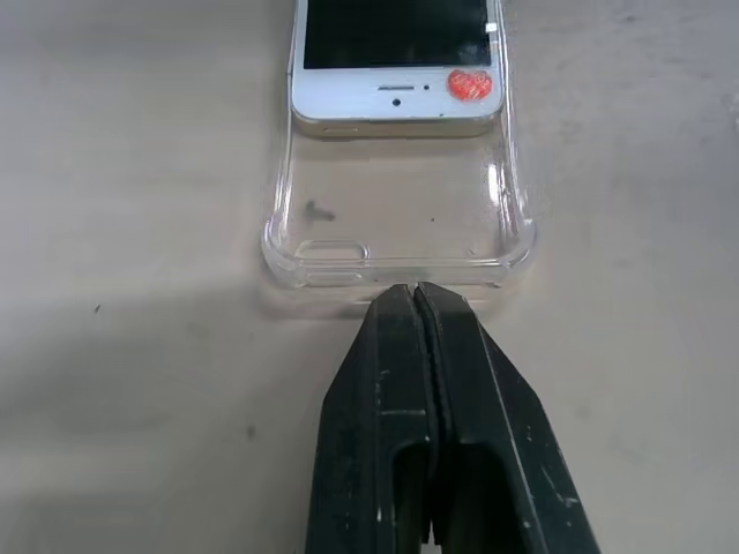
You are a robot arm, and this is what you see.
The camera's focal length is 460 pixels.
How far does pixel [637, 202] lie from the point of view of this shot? approx. 11 centimeters
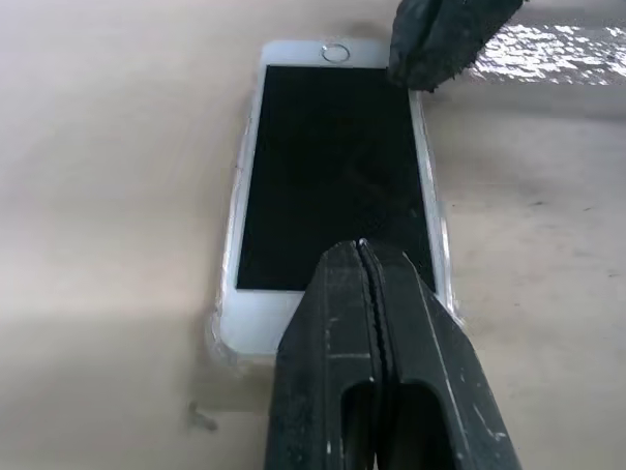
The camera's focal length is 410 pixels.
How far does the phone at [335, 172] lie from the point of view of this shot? approx. 12 centimeters
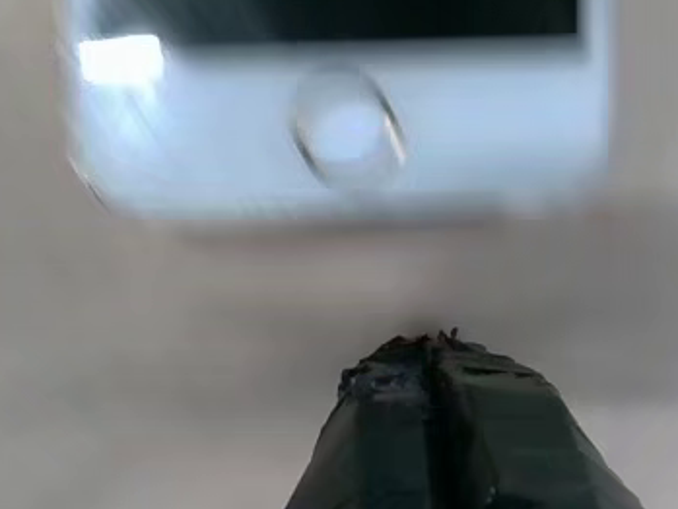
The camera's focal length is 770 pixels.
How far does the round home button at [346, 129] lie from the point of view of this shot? approx. 9 centimeters
